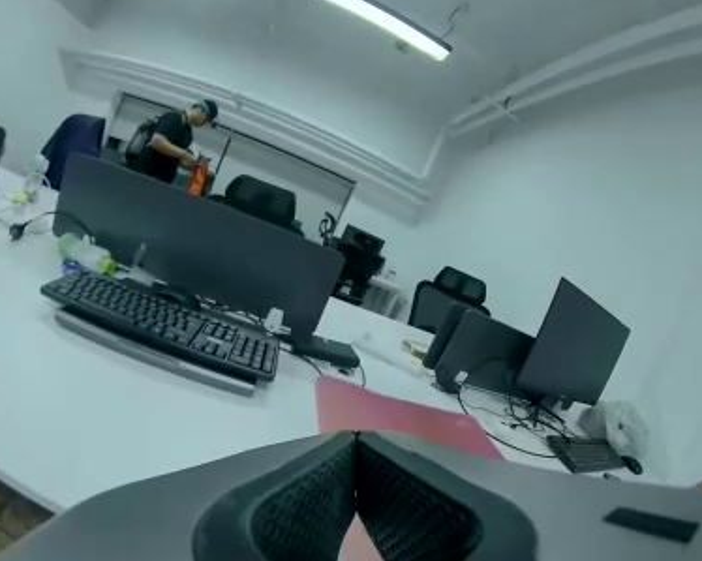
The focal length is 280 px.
<question>Say the depth of the mat.</question>
<answer>It's roughly 58.1 cm from the lens.</answer>
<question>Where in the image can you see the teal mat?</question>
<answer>I don't see any teal mat in this image.</answer>
<question>If I'm looking through this camera, how far away is pixel (x=473, y=126)?</question>
<answer>282.4 cm or so.</answer>
<question>Find a black keyboard. Give the pixel, then the depth in cm.</question>
<answer>(x=162, y=325), 42.6 cm</answer>
